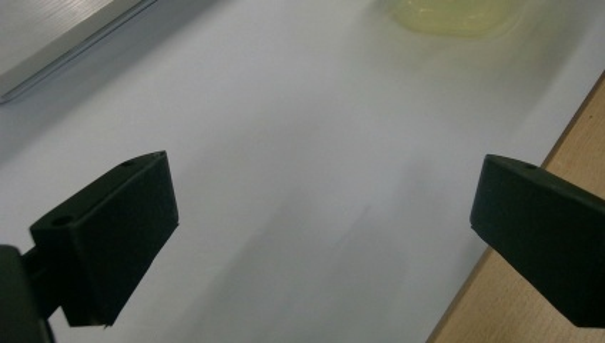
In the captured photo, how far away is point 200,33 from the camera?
19.6 centimetres

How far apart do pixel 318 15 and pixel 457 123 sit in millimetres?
108

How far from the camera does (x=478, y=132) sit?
0.473 feet

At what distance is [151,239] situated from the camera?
0.08 m

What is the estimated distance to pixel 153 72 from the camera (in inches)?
7.29

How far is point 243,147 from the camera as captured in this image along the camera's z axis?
153 millimetres

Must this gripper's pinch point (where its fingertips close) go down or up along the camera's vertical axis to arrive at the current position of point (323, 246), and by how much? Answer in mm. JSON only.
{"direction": "down", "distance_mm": 29}

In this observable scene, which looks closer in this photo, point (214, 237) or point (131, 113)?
point (214, 237)

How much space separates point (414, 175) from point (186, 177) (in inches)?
4.19

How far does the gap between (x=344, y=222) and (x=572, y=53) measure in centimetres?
15.1

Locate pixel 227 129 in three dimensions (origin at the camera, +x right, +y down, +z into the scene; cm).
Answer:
(-3.9, -2.2, 16.0)

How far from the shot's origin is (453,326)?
0.381 feet

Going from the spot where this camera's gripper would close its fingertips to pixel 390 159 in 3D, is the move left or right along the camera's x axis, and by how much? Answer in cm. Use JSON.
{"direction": "right", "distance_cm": 3.0}

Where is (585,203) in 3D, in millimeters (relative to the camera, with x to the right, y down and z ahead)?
(55, 6, 59)

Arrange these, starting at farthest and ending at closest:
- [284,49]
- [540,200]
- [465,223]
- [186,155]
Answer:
[284,49] → [186,155] → [465,223] → [540,200]

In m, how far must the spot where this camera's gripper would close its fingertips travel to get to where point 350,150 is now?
0.04

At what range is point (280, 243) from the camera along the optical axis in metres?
0.13

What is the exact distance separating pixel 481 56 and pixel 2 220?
0.841 feet

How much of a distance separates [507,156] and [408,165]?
0.143ft

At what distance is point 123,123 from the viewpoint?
169 millimetres

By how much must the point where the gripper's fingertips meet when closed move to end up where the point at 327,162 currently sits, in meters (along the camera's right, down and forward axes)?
(0.002, -0.006, 0.033)

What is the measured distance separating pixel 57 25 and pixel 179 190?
14.5 cm

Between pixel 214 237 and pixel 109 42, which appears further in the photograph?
pixel 109 42

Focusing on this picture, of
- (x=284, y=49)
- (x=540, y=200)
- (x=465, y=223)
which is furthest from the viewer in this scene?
(x=284, y=49)

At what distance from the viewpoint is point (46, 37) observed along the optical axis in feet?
0.61

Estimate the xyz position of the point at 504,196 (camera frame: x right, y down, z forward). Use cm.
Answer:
(5.2, 0.6, 7.9)

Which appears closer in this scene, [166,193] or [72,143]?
[166,193]
